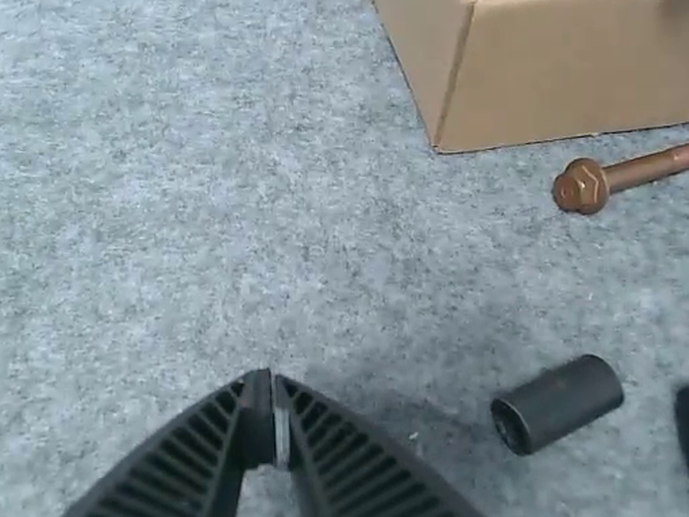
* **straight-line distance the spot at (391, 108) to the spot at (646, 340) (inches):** 5
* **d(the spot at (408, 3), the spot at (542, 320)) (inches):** 5
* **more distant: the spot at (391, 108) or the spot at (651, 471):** spot at (391, 108)
